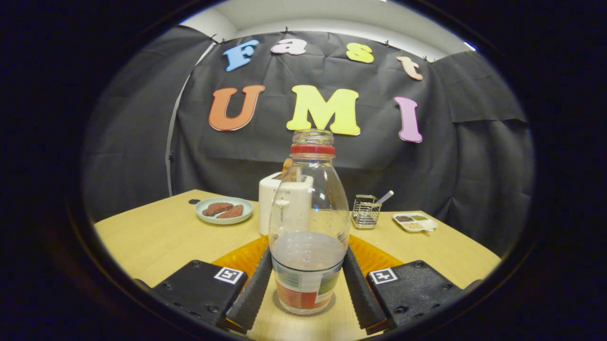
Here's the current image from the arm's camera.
I'm wondering how far the orange mat at pixel 241,257 is from the bottle at pixel 308,222. Use a full sentence.
As the crow flies, the bottle at pixel 308,222 to the orange mat at pixel 241,257 is 6.0 centimeters.
Measure how far the spot at 299,202 and the spot at 398,223 are from each other. Use a full sentence.
The actual distance between the spot at 299,202 and the spot at 398,223 is close to 52.5 centimeters.
How far does the orange mat at pixel 241,257 lie from the point of view of this shot? Use a full sentence.
The orange mat at pixel 241,257 appears at a camera distance of 9.1 centimeters.
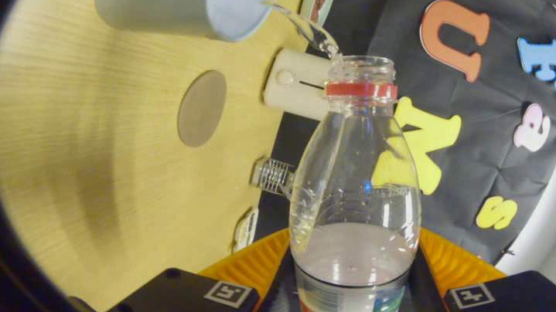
I'm wondering how far the spot at 291,31 is from the spot at 261,276. Use a full sentence.
As the crow flies, the spot at 261,276 to the spot at 291,31 is 53.2 centimeters.
Measure how far the spot at 170,132 and the spot at 299,113 are from each other. Use a full sentence.
The actual distance between the spot at 170,132 and the spot at 299,113 is close to 28.8 centimeters.
How far does the spot at 351,252 lie from the point of view of this shot? Use a full sentence.
The spot at 351,252 appears at a camera distance of 9.1 centimeters.
